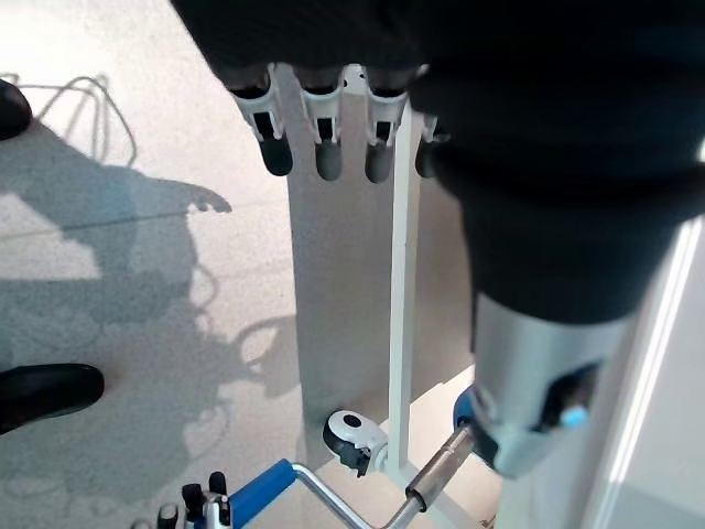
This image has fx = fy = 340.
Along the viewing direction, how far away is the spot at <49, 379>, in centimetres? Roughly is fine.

42

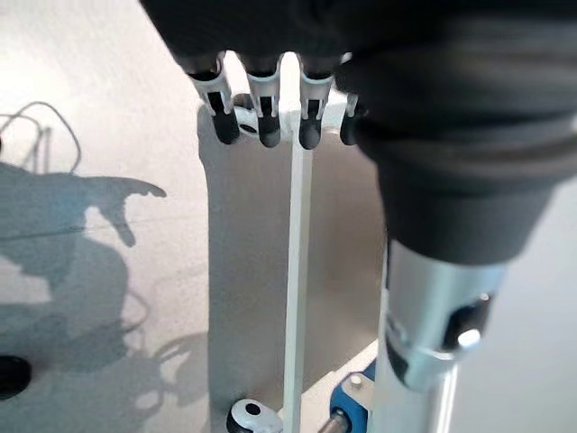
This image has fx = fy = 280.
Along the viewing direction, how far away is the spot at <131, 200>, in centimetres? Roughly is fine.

50

